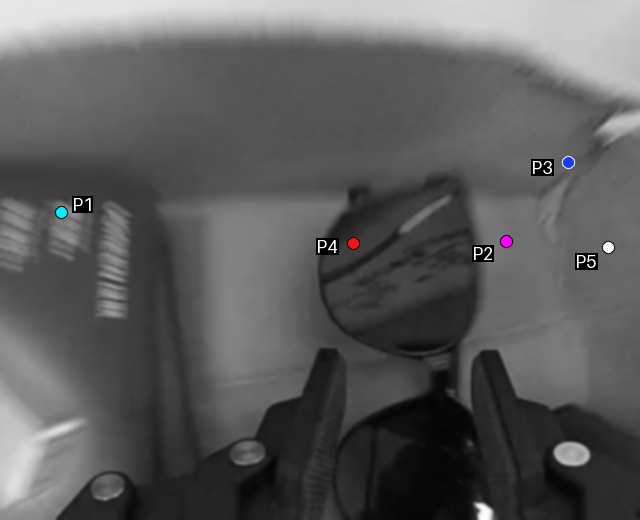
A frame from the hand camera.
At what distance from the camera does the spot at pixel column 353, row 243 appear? Approx. 17.9 cm
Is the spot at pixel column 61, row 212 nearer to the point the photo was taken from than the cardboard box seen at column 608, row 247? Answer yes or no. Yes
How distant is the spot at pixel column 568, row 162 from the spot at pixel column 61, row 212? Approx. 21.5 cm
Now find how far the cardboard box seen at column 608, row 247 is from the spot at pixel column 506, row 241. Approx. 5.2 cm
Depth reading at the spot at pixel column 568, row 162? Approx. 20.3 cm
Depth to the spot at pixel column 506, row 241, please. Approx. 21.9 cm
